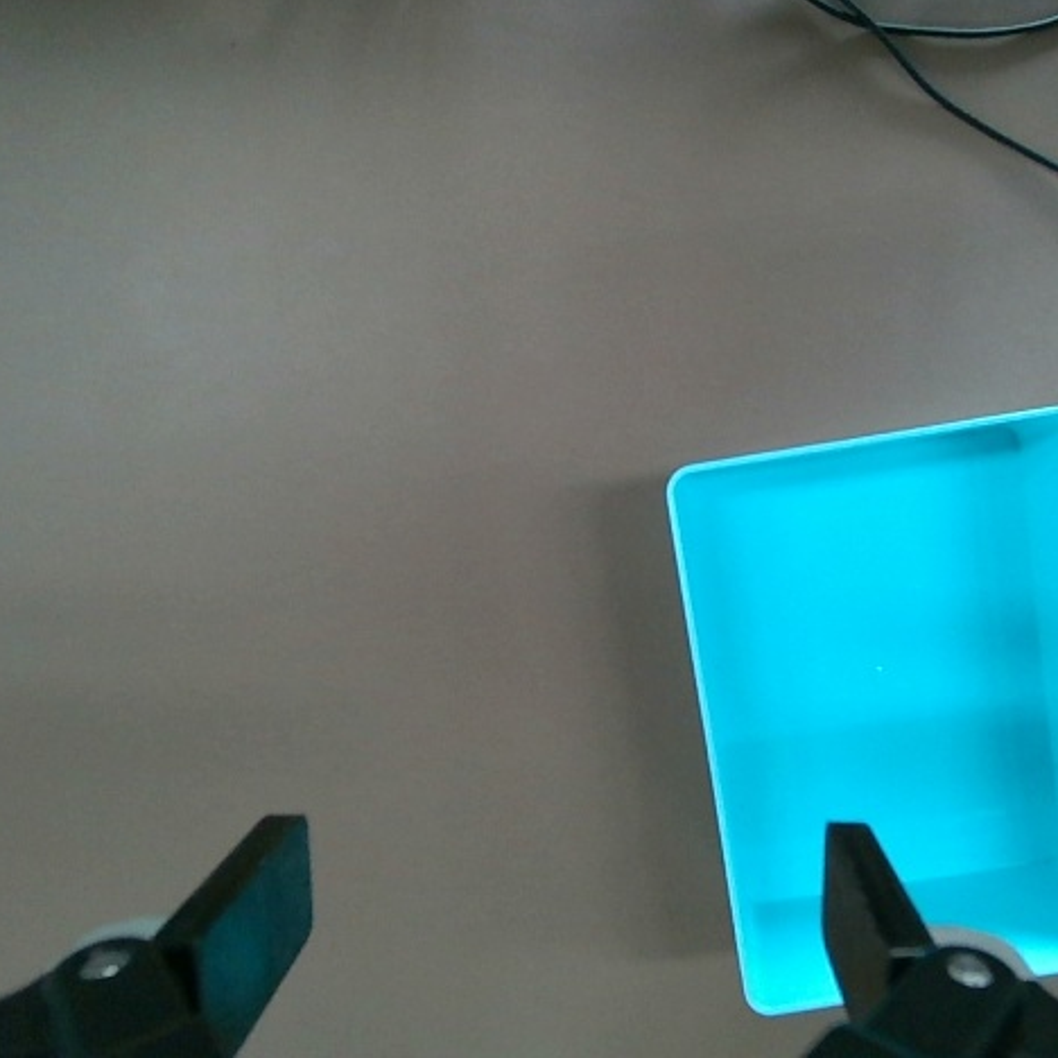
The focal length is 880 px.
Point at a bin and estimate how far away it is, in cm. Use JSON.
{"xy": [907, 699], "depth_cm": 58.7}
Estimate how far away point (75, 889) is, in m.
0.604
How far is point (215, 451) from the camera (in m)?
0.574
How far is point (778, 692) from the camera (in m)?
0.587
